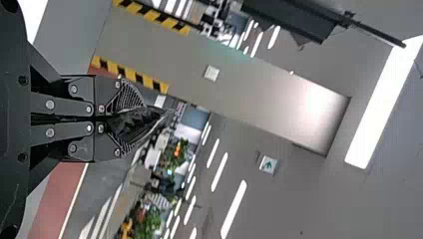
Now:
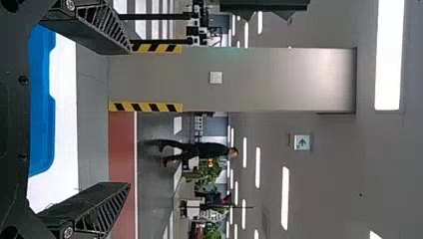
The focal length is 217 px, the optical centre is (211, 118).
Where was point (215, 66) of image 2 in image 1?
[216, 61]
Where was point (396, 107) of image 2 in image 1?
[364, 166]
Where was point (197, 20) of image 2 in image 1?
[216, 11]
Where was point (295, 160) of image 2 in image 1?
[256, 179]
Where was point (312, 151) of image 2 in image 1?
[274, 177]
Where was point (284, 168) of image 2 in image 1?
[243, 182]
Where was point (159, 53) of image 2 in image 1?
[164, 27]
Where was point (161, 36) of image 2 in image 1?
[175, 10]
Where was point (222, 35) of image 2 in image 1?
[235, 35]
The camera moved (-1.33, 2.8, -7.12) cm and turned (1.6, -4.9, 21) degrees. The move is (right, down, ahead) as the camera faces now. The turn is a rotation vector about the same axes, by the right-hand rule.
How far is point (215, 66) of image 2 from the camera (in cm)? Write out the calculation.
In image 1: (216, 61)
Lens distortion: small
Corrected for the turn = (216, 61) rotated by (-1.6, 4.9, -21) degrees = (215, 66)
Disparity in x = 215 − 215 = 0 px, too small to triangulate
Depth by eye ≈ 231.4 cm
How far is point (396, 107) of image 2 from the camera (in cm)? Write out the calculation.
In image 1: (364, 166)
Lens distortion: small
Corrected for the turn = (364, 166) rotated by (-1.6, 4.9, -21) degrees = (403, 110)
Disparity in x = 403 − 396 = 7 px, too small to triangulate
Depth by eye ≈ 180.2 cm
